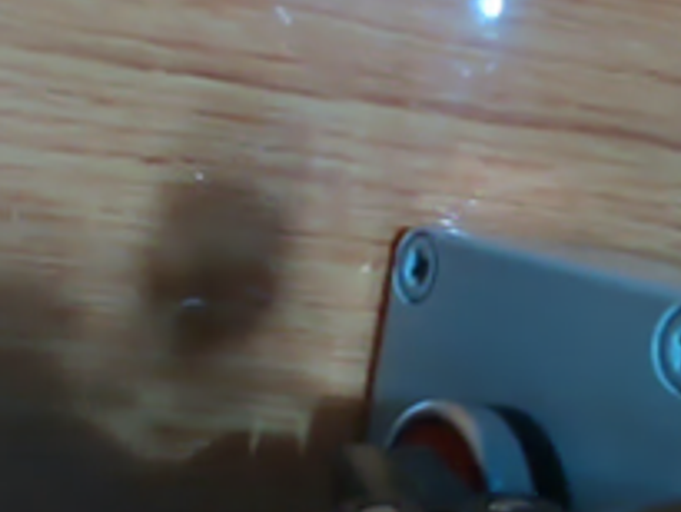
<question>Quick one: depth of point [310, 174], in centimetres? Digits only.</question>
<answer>25.0</answer>
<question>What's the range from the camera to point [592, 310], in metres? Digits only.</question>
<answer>0.216</answer>
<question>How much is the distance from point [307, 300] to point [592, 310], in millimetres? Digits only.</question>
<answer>55</answer>
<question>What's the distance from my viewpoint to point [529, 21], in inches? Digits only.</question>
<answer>10.6</answer>
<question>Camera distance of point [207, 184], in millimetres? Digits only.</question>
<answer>241</answer>
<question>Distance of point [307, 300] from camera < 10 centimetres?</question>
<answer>no</answer>
